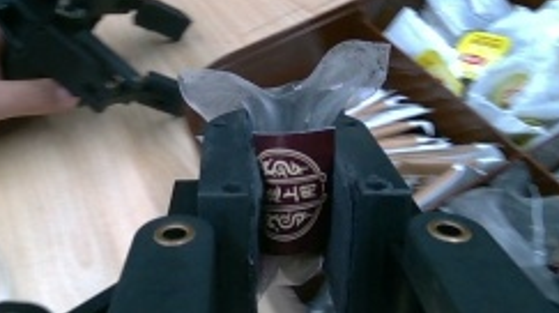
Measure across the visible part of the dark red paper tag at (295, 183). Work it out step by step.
Physical size ≈ 2.1 cm
Opposite edges: (293, 134), (300, 251)
Size in pixels = √((300 − 293)² + (251 − 134)²) = 117 px
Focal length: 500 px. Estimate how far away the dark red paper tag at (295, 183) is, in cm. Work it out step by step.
Distance = focal length × physical size / size in pixels = 500 × 2.1 / 117 = 9.0 cm
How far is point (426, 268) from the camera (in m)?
0.065
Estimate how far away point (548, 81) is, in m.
0.255
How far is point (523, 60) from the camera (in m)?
0.257
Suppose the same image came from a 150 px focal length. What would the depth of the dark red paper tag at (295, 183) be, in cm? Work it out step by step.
Distance = focal length × physical size / size in pixels = 150 × 2.1 / 117 = 2.7 cm
